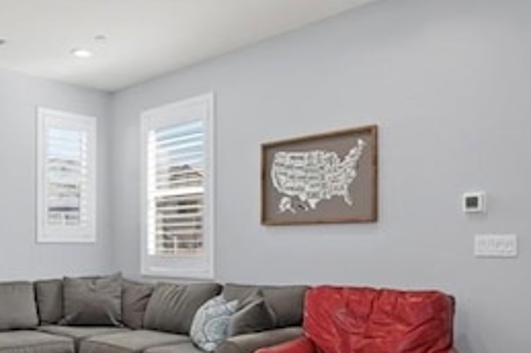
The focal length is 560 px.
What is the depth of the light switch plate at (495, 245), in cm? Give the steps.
Edge pixels: (472, 245), (518, 245)
Physical span ~ 25.9 cm
Span in the image = 518 - 472 = 46 px
Distance = focal length * physical span / span in the image = 560 * 25.9 / 46 = 315.3 cm
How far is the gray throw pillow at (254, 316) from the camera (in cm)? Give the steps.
Edge pixels: (228, 335), (275, 326)
Physical span ~ 32.0 cm
Span in the image = sqrt((275 - 228)**2 + (335 - 326)**2) = 48 px
Distance = focal length * physical span / span in the image = 560 * 32.0 / 48 = 373.3 cm
